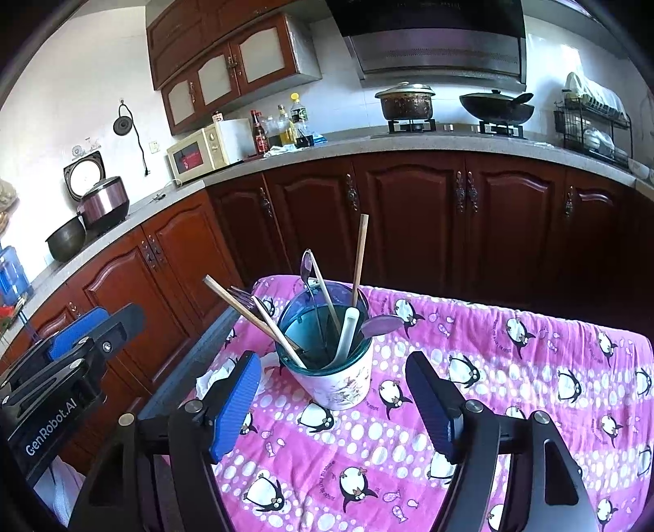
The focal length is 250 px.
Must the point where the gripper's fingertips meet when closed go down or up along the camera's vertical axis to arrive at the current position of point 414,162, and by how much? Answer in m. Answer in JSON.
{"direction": "up", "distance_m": 0.470}

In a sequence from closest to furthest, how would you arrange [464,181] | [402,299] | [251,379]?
[251,379] < [402,299] < [464,181]

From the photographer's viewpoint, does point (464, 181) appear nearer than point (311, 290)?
No

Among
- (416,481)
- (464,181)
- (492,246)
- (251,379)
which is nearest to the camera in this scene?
(251,379)

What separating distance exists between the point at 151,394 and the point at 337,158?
133.9 cm

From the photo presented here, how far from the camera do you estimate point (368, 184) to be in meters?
0.854

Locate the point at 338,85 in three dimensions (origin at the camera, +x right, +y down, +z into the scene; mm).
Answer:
(49, -1142, 1062)

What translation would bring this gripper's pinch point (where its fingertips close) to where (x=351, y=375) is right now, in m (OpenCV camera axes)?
(0.024, 0.059, 0.145)

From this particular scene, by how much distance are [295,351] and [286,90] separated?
5.118ft

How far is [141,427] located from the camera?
0.066m

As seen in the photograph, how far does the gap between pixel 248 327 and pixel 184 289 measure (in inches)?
32.76

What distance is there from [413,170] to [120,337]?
886mm

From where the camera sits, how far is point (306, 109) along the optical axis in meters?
1.209

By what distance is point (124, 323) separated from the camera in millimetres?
105

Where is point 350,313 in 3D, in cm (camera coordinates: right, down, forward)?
(2.3, 2.4, 27.2)

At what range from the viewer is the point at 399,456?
25.6cm

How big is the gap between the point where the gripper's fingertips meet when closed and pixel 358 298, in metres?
0.175

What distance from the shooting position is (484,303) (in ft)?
3.140

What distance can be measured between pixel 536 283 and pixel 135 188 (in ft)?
7.213

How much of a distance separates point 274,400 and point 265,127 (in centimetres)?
133.1

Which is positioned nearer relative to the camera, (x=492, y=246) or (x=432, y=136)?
(x=432, y=136)

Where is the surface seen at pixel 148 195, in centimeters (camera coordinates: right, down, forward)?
(-118.0, -62.0, 124.4)

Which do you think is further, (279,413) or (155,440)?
(279,413)

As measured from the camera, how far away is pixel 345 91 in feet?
3.512

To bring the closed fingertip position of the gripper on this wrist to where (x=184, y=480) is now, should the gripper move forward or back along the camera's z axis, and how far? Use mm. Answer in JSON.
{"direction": "back", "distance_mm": 82}

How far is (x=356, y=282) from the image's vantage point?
30.3 centimetres

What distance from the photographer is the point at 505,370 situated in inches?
11.83
